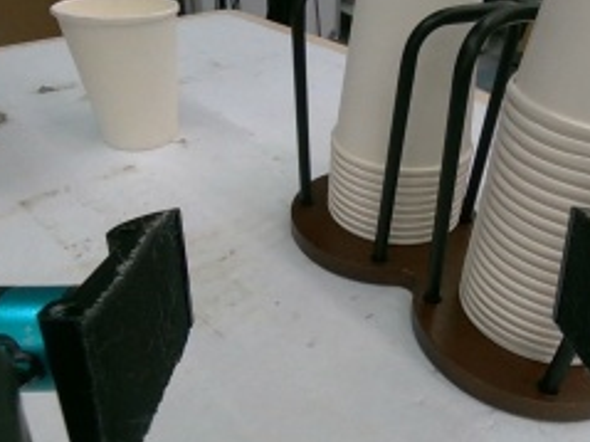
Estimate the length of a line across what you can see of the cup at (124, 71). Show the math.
Real size ≈ 6.2 cm
Opposite edges: (77, 71), (176, 71)
Apparent size = 176 - 77 = 99 px
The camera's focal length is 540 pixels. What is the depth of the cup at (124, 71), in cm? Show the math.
Depth = focal length · real size / apparent size = 540 · 6.2 / 99 = 33.8 cm
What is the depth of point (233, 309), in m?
0.26
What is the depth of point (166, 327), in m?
0.10
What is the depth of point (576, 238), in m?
0.11
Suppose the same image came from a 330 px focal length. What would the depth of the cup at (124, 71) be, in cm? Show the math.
Depth = focal length · real size / apparent size = 330 · 6.2 / 99 = 20.7 cm
